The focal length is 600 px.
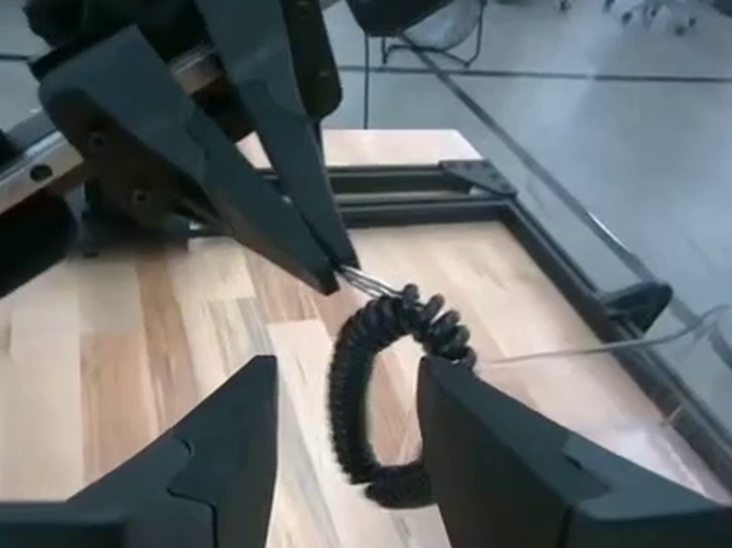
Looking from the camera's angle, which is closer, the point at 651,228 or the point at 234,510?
the point at 234,510

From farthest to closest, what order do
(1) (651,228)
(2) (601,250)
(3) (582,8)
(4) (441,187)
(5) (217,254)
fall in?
1. (3) (582,8)
2. (1) (651,228)
3. (2) (601,250)
4. (4) (441,187)
5. (5) (217,254)

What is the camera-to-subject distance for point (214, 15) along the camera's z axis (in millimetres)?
135

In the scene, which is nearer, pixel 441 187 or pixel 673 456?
pixel 673 456

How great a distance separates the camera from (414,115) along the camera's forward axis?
9.134 feet

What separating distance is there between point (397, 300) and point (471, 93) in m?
3.17

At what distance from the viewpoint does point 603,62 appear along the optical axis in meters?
3.89

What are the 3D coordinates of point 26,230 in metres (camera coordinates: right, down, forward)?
(-0.099, -0.013, 0.165)

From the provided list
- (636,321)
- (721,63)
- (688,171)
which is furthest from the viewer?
(721,63)

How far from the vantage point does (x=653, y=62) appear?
4.06 meters

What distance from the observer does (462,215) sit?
0.60 metres

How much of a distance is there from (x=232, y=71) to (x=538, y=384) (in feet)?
1.25

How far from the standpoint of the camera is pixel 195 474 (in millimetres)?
62

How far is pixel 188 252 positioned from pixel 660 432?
373mm

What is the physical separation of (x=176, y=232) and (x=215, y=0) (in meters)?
0.36

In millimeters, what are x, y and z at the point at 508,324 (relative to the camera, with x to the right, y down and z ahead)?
(113, 41, 503)

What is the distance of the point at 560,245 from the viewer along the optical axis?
58.0 cm

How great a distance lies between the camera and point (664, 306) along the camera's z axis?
528mm

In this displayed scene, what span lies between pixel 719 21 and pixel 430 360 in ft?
19.13

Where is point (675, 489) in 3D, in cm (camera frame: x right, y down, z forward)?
(3.2, 2.2, 6.6)

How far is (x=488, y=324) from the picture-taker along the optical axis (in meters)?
0.50

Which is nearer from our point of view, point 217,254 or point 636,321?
point 217,254

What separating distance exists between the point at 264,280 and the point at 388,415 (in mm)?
146
